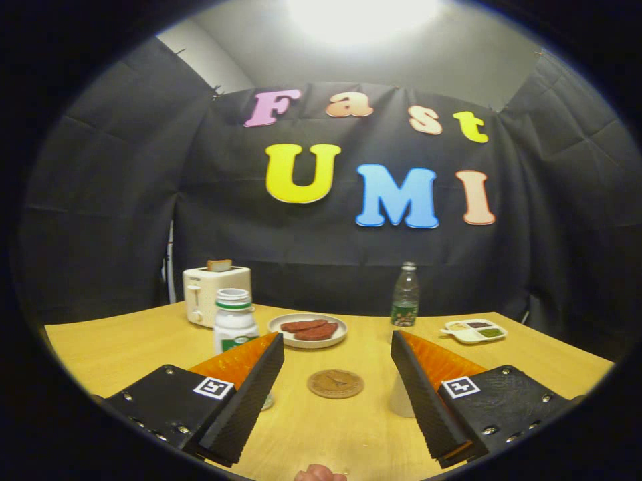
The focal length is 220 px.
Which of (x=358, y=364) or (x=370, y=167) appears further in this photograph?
(x=370, y=167)

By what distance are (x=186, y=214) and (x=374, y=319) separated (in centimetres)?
96.7

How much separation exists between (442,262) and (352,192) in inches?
19.67

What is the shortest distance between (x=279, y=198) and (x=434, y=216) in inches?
25.41

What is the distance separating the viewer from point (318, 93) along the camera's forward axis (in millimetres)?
952

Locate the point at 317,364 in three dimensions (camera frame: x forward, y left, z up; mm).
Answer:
(334, 12, -253)

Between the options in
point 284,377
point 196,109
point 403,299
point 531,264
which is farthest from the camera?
point 196,109

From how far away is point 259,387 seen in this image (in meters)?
0.08

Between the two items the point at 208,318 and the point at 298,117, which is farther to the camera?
the point at 298,117

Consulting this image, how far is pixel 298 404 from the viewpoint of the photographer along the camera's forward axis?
0.694 ft

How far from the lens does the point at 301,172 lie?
0.90m

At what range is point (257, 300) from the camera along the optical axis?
0.86 m

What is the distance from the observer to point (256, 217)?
2.919ft

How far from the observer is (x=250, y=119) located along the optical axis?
956 mm

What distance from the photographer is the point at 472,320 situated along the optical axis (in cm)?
49.7

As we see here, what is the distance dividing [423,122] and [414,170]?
0.34 meters

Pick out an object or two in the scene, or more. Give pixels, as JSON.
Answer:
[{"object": "wooden table", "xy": [108, 347]}]

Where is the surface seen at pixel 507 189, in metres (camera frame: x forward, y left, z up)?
(0.739, -0.879, 0.299)
